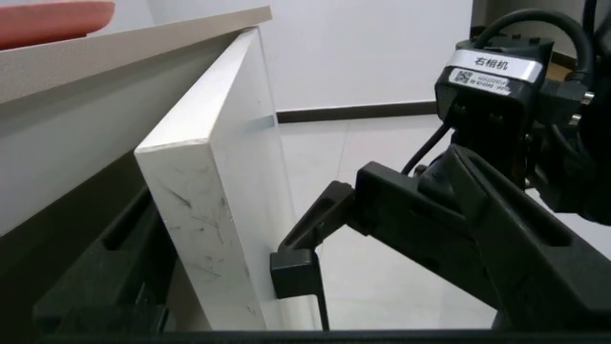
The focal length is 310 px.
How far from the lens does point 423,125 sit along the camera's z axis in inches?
65.45

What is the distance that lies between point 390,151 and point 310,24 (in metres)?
0.756

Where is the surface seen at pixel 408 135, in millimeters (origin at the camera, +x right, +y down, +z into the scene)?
(510, -200, 1570)

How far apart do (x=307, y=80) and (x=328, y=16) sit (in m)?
0.322

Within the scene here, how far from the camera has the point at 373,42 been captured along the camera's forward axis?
5.269 feet

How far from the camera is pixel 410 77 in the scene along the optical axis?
5.593 feet

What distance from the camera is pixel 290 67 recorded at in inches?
63.83

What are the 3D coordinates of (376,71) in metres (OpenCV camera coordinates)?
(0.374, -0.556, 1.672)

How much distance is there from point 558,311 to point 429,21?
1.760 meters

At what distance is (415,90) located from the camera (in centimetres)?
174.1

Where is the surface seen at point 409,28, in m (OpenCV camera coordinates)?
(0.516, -0.741, 1.570)

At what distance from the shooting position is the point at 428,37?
1.572 m

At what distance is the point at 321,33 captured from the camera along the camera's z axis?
157.9 centimetres

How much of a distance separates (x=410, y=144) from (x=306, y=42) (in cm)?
72.4

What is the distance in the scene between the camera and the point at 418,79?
1.710 meters

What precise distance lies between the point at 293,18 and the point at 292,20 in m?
0.010

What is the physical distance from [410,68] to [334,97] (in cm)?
43.6

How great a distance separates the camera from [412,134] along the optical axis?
1.571m
